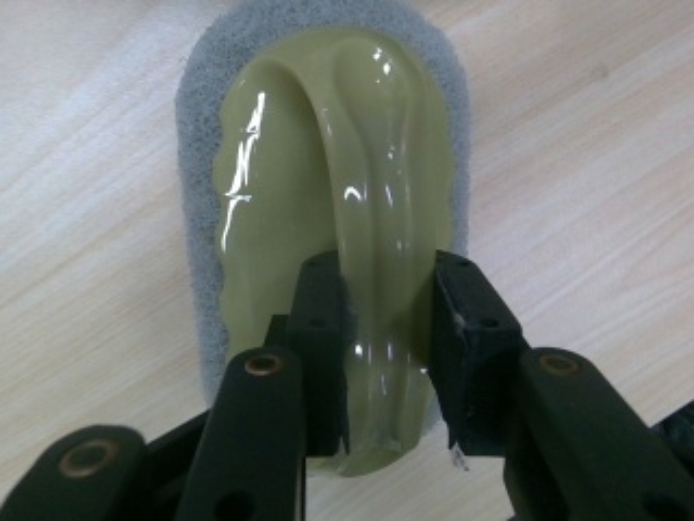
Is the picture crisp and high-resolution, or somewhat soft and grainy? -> Somewhat soft and grainy
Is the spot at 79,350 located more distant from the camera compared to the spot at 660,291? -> No.
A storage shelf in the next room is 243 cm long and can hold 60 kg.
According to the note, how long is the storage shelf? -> 243 cm
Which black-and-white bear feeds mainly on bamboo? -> The giant panda
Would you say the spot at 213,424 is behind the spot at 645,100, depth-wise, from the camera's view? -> No.
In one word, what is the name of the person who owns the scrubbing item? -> Can't tell
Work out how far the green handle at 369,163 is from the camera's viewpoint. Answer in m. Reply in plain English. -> The green handle at 369,163 appears at a camera distance of 0.094 m.
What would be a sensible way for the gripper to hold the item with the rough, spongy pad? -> By its raised central grip
